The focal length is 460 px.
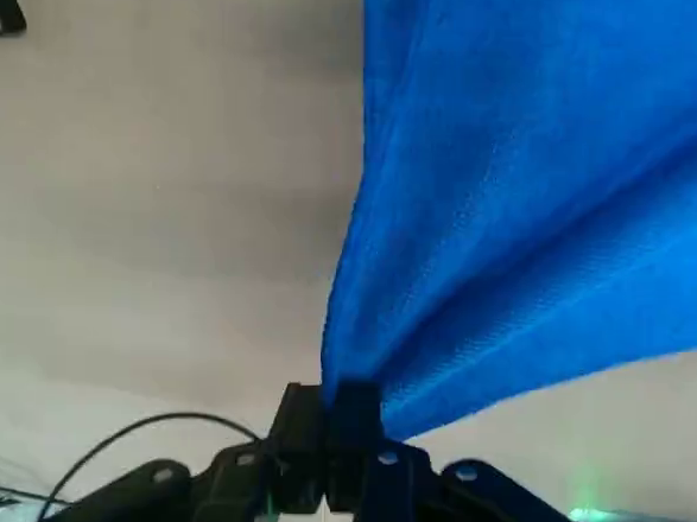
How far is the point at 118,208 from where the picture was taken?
0.30 meters

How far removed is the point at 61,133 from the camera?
0.27m

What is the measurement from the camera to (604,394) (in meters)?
0.32

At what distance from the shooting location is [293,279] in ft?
1.00

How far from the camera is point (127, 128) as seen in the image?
0.850ft

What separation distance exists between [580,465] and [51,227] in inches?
17.49

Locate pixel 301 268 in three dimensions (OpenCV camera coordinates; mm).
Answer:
(-30, 5, 298)

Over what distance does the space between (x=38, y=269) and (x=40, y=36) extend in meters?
0.18

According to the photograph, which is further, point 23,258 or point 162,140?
point 23,258

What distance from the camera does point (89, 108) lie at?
10.07 inches

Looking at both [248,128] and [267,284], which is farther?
[267,284]

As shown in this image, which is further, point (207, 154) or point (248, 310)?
point (248, 310)

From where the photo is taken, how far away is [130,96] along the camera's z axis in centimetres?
24.7

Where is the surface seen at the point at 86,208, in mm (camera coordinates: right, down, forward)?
(-170, -34, 301)

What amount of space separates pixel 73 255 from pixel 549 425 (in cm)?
37.6

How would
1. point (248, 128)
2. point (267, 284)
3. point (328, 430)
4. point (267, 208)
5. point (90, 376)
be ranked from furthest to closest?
point (90, 376), point (267, 284), point (267, 208), point (248, 128), point (328, 430)

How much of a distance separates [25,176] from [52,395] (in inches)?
10.59

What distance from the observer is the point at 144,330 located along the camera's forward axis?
1.210 feet

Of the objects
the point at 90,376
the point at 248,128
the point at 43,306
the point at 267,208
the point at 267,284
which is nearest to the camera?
the point at 248,128

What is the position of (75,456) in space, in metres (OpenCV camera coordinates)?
(-0.321, 0.230, 0.545)

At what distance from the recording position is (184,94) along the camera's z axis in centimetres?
24.0

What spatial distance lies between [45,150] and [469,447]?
1.245 ft
